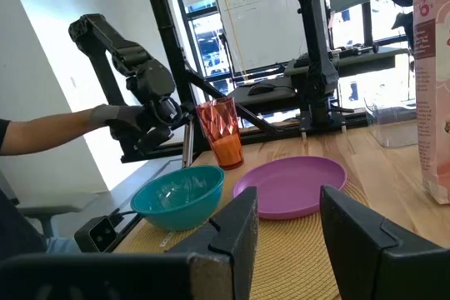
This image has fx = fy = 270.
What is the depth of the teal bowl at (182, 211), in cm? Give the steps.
Actual size ≈ 12.2 cm
Opposite edges: (140, 214), (222, 187)
Apparent size = √((222 − 140)² + (214 − 187)²) = 86 px
Distance = focal length × actual size ÷ apparent size = 270 × 12.2 ÷ 86 = 38.3 cm
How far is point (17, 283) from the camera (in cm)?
3.6
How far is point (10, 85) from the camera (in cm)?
223.2
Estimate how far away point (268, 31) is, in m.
3.103
